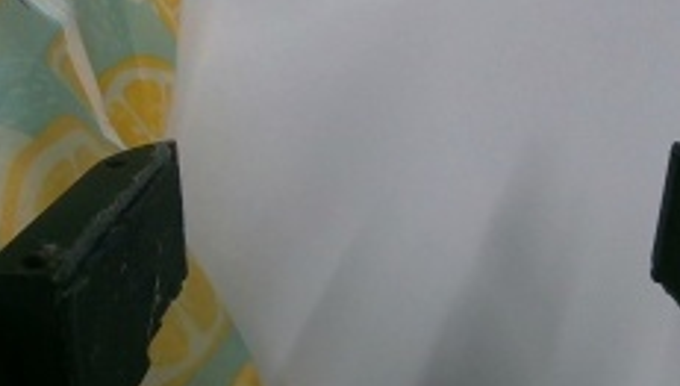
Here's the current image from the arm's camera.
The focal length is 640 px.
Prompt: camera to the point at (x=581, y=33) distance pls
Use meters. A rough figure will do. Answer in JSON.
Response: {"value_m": 0.17}

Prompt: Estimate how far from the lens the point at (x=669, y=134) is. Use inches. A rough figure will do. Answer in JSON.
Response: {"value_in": 6}

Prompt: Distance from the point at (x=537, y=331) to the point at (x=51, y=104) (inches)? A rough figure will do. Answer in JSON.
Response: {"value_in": 4}

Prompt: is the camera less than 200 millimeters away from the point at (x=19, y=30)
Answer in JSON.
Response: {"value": true}

